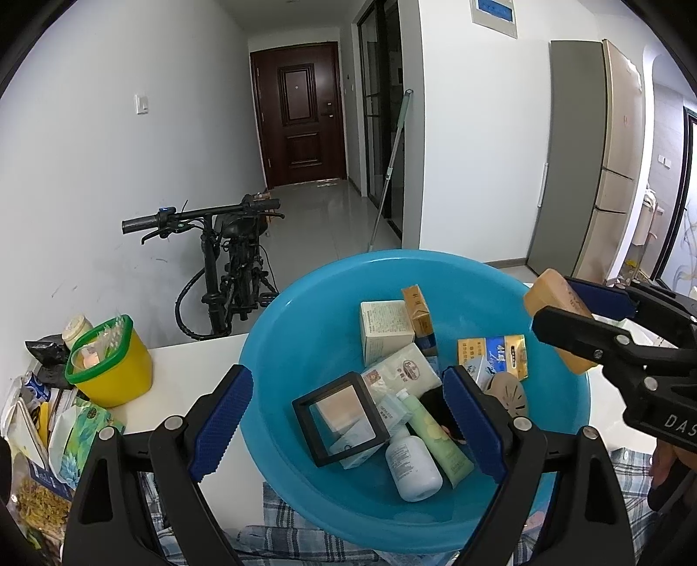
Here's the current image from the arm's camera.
Estimate the camera's range to point (224, 348).
Maybe 36.6 cm.
In terms of distance to the camera, which is greater: the blue plastic basin at (304, 322) or point (330, 75)?
Point (330, 75) is the farther one.
From point (252, 200), how far is the white bottle at (412, 468)?
I'd say 78.2 cm.
Tell me the distance from the camera to the black framed case at (342, 418).
22.3 cm or so.
Is the green tube at (435, 430) in excess of 36 cm from the lens?
Nope
Work out how far point (266, 515) is from the camera's viewpoint.
That's 18.3 cm.
Along the viewing direction, how far away is the white bottle at (412, 468)?
18.7 cm, roughly.
